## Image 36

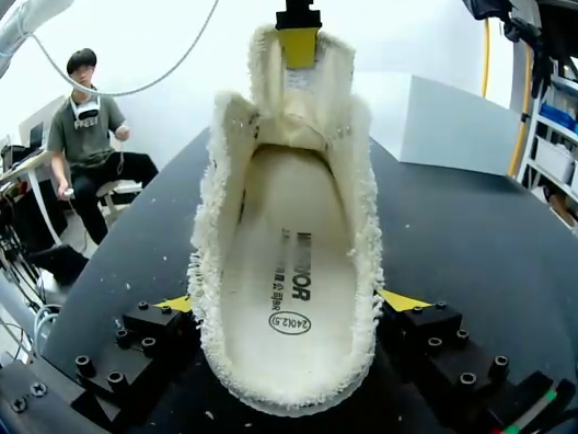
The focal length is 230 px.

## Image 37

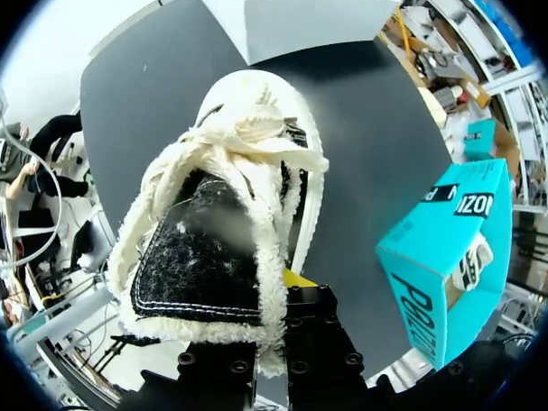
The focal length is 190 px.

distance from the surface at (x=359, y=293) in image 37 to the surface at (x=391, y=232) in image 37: 119 millimetres
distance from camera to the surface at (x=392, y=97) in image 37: 267 millimetres
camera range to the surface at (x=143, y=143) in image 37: 253 millimetres
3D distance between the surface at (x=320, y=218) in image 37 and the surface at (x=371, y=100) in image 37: 228 millimetres
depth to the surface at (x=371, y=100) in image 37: 266 millimetres
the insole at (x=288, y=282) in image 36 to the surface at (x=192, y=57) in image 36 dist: 1614 millimetres
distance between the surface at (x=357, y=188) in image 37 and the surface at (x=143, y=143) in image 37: 357 millimetres
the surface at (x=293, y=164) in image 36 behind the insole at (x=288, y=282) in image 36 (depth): 48 millimetres
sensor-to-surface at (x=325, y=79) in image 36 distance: 114 millimetres
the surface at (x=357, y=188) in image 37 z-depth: 275 millimetres
